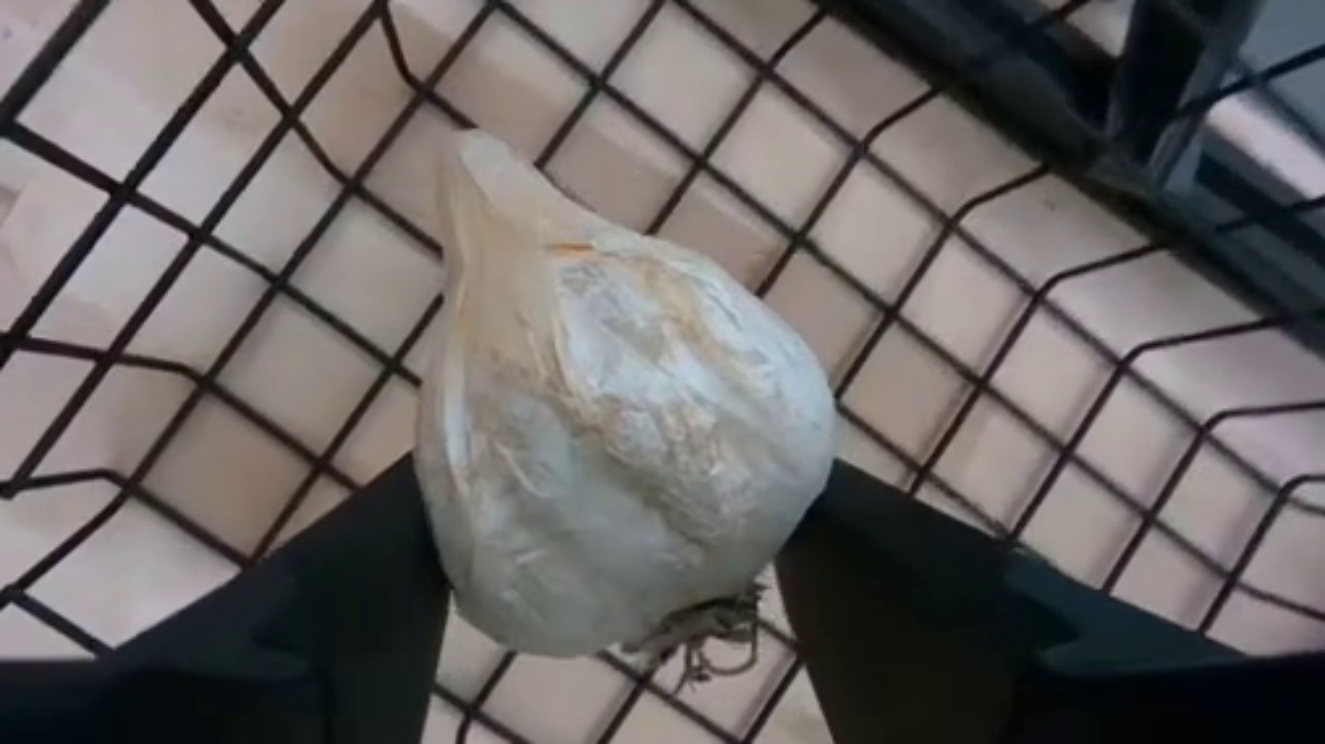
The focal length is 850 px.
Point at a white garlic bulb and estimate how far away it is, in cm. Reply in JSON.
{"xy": [608, 438], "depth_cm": 7.6}
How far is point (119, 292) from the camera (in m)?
0.17
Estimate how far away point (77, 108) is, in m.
0.17
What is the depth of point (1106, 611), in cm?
6.4
